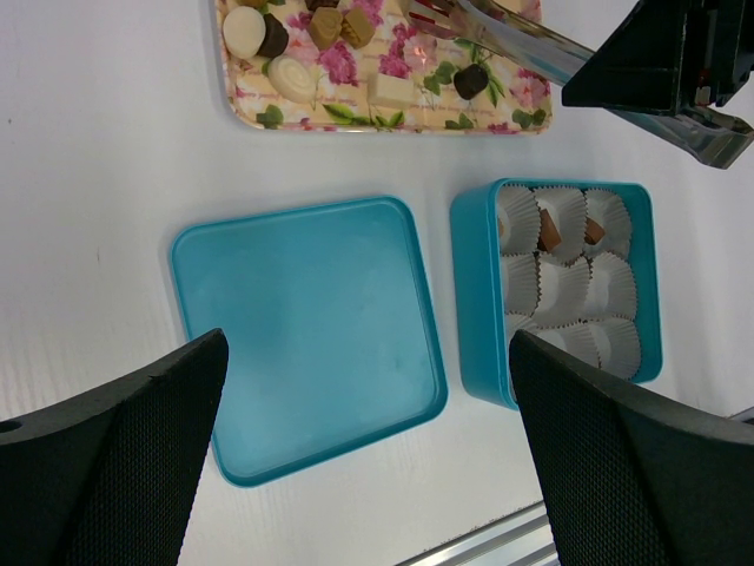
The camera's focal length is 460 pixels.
If the gripper shifted slightly right, as seen from its camera, would its distance to the dark round chocolate at (469, 81) become larger or smaller?
smaller
Which side of the dark round chocolate at (469, 81) is its far side from the gripper, right or left, as the camera sees it?
right
